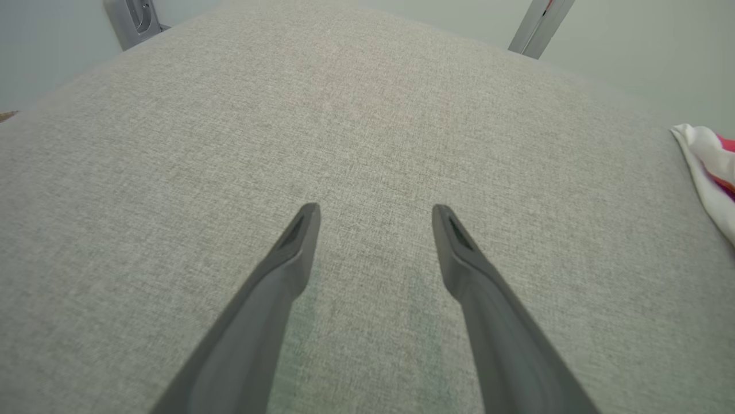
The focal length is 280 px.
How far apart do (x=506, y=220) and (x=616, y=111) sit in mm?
223

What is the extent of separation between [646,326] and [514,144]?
0.126m

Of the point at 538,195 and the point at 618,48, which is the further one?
the point at 618,48

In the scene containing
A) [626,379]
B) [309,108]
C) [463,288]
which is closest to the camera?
[463,288]

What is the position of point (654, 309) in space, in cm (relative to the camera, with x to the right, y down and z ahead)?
(15.0, 5.8, 13.8)

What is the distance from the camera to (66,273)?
11.1cm

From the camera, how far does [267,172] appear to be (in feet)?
0.498

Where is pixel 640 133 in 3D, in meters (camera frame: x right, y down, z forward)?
(0.249, -0.058, 0.245)

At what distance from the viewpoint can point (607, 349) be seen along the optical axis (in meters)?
0.124

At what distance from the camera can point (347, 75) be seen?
0.221 metres

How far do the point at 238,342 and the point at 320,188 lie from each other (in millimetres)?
97

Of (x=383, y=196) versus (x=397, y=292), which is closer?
(x=397, y=292)

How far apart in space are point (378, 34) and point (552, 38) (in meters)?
0.509

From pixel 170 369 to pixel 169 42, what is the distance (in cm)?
25.6

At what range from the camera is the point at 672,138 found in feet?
0.835

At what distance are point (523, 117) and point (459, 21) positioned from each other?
1.656 ft

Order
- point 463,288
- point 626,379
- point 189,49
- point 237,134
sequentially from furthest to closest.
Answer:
point 189,49 > point 237,134 > point 626,379 > point 463,288

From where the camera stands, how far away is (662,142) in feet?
0.799

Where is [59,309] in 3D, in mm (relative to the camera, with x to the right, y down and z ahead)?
(-122, 44, 104)

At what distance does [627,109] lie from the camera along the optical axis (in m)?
0.278

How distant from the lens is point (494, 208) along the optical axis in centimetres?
16.0

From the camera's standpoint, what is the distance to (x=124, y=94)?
0.178m

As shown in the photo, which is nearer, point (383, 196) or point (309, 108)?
point (383, 196)
